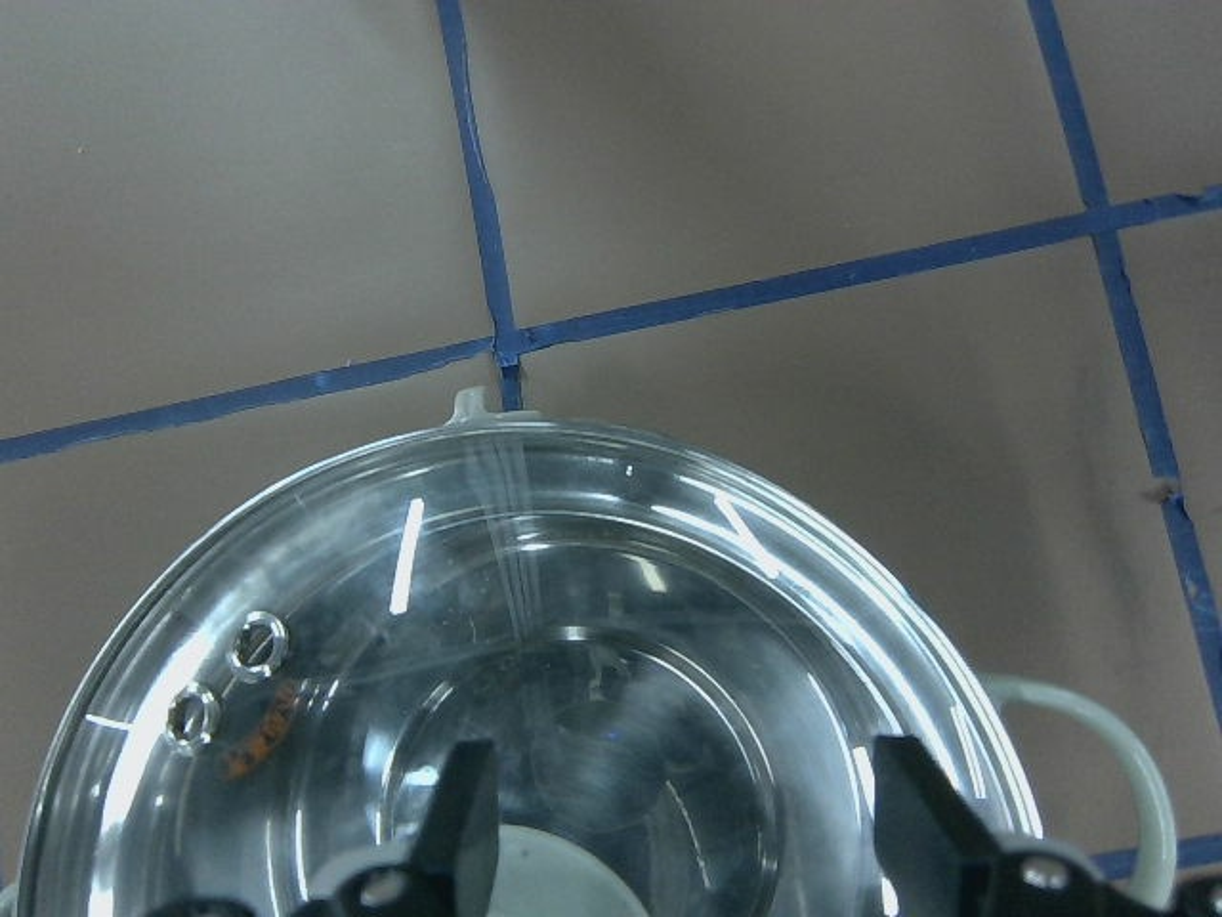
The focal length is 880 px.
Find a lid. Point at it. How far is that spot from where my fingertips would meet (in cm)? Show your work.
Where the fingertips would meet: pixel (682, 784), depth ≈ 16.0 cm
Lid: pixel (676, 650), depth ≈ 28.5 cm
Forward = object depth − fingertip depth = 28.5 − 16.0 = 12.5 cm
Right of the fingertips ≈ 0.7 cm
Down from the fingertips ≈ 0.4 cm
Straight-line distance = √(forward² + right² + down²) = √(12.5² + 0.7² + 0.4²) = 12.5 cm
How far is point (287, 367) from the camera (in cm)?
36.6
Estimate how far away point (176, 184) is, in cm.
38.0
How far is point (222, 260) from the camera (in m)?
0.374
